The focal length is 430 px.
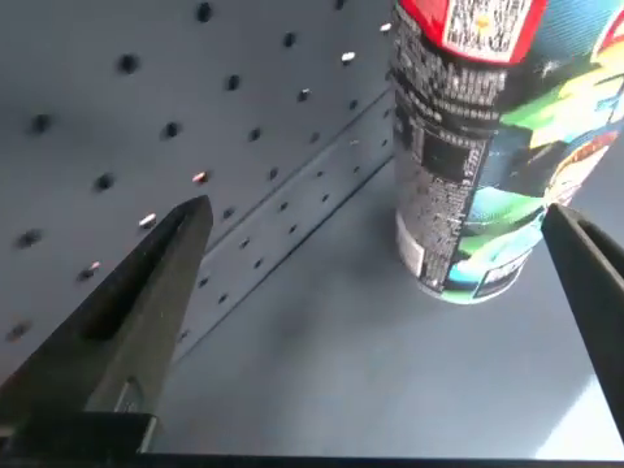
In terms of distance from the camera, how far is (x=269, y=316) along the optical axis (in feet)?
0.702

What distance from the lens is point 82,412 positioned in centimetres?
6.6

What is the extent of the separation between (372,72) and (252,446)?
0.172m

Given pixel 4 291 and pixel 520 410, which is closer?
pixel 4 291

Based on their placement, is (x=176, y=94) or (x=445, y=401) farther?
(x=445, y=401)

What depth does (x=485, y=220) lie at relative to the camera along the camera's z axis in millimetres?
143

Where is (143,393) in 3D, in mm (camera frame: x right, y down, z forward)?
(-33, 32, 87)

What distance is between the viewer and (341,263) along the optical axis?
22.3cm

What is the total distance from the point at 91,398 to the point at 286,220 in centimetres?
14.3

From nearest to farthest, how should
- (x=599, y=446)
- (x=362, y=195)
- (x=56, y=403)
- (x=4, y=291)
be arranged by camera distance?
(x=56, y=403)
(x=4, y=291)
(x=599, y=446)
(x=362, y=195)

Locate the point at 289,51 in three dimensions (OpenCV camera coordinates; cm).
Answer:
(-0.7, -6.1, 14.3)

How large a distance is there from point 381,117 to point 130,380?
172mm

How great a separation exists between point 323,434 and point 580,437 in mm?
110

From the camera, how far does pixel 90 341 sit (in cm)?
7.9

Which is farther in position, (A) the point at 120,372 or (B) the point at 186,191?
(B) the point at 186,191

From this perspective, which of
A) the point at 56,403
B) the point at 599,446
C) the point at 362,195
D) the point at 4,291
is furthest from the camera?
the point at 362,195

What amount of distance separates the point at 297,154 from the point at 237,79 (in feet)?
0.164

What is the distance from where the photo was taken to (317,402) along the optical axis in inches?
7.49

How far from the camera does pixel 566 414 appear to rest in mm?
176

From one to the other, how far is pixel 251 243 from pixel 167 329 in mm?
100

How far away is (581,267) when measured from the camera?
9.9 cm

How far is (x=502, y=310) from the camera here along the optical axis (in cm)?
20.2

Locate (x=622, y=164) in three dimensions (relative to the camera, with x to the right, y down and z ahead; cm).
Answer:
(18.3, -4.1, 23.7)
